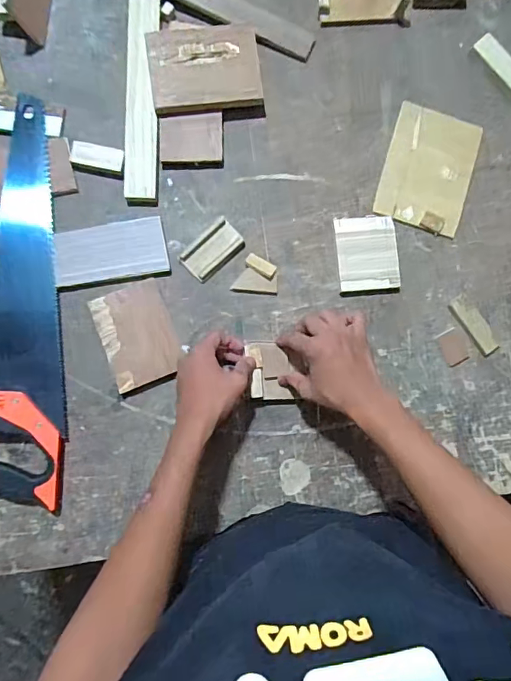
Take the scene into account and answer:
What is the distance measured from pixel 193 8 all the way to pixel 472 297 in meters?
0.557

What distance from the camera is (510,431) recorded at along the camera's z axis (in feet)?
2.192

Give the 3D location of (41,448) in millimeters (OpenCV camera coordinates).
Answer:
(-274, 139, 603)

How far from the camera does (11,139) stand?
63.0 cm

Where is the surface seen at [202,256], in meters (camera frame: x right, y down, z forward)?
(-0.073, -0.115, 0.646)

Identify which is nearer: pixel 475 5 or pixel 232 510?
pixel 232 510

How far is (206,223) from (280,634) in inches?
20.08

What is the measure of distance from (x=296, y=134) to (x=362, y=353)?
0.340m

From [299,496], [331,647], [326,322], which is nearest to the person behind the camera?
[331,647]

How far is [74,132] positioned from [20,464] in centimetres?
45.3

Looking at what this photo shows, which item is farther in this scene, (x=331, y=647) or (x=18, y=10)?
(x=18, y=10)

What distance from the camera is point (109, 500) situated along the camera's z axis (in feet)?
2.042

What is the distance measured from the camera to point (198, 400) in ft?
1.743

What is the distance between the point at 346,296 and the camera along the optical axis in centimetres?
65.4

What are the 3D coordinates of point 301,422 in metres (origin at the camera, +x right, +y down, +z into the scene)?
(0.064, 0.114, 0.649)

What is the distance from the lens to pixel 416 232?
2.214 ft

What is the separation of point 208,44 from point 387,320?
446 millimetres

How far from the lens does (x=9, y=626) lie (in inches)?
56.25

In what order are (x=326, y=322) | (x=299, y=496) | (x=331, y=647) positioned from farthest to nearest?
1. (x=299, y=496)
2. (x=326, y=322)
3. (x=331, y=647)

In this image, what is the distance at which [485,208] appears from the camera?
68.7cm

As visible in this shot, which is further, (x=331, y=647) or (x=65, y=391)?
(x=65, y=391)

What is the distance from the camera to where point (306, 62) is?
0.677 m

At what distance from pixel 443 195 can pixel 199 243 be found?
355 mm
